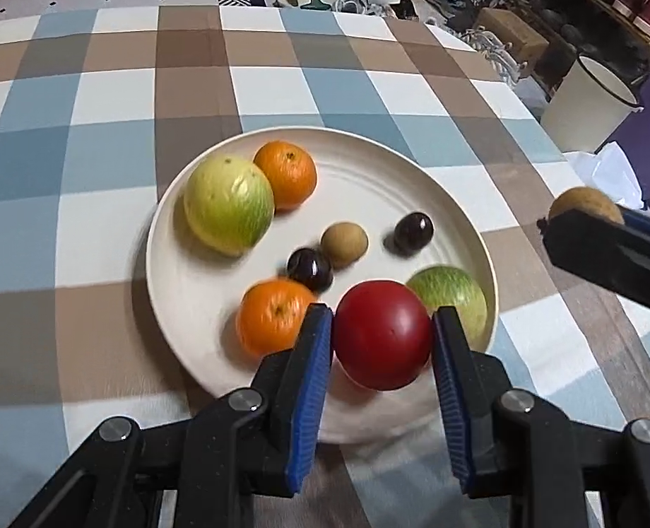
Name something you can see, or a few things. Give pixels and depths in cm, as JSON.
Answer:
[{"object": "orange", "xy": [287, 174], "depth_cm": 29.5}]

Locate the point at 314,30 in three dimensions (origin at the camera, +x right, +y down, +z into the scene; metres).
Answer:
(-0.020, -0.285, 0.483)

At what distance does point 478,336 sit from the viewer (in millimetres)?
273

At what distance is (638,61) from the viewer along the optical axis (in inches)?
51.86

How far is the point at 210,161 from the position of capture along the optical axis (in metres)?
0.260

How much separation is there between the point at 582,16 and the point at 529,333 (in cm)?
191.1

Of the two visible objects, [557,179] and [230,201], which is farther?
[557,179]

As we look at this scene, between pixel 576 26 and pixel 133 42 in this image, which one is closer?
pixel 133 42

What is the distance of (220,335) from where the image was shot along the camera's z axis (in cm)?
26.1

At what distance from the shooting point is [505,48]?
1.535m

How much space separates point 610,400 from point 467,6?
2.082 m

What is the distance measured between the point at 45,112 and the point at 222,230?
23.0cm

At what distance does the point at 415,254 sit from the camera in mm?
329

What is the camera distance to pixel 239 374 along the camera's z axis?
0.811 ft

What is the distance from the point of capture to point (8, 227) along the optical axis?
256mm

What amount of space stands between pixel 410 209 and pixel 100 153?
0.260 m

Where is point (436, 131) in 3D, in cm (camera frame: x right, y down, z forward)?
(11.6, -13.8, 43.0)

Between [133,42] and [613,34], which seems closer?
[133,42]
